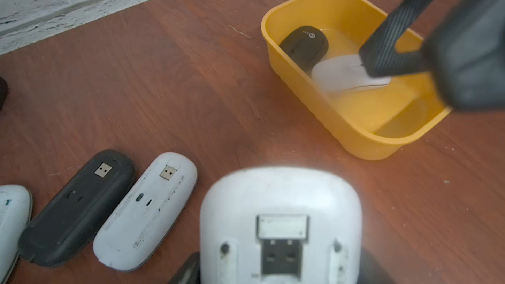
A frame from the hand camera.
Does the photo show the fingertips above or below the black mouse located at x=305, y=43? Below
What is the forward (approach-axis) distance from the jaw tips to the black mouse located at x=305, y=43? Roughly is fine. Approx. 29 cm
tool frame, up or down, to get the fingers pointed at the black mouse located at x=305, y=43 Up
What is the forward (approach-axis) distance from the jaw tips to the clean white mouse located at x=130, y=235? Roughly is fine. Approx. 9 cm
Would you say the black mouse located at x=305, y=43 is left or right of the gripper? Right
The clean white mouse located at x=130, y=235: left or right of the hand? Left
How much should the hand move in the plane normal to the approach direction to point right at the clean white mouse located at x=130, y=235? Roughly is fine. Left by 14 cm; down by 9 cm
